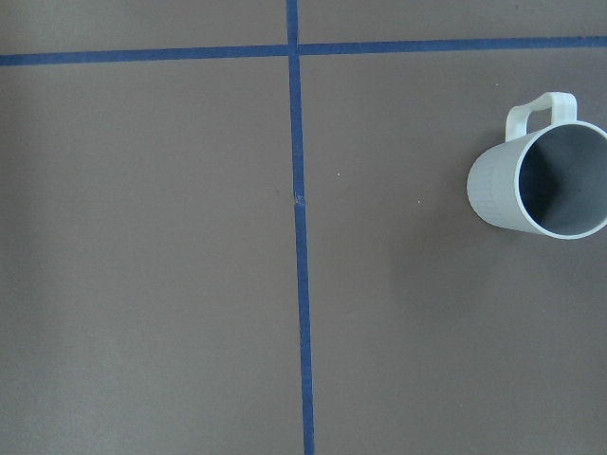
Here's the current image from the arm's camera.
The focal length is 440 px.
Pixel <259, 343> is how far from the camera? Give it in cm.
40.7cm

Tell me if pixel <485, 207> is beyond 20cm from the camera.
Yes

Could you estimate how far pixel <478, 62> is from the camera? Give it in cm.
39.9cm

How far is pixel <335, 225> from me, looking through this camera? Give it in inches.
15.9in

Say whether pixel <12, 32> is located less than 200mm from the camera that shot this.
No

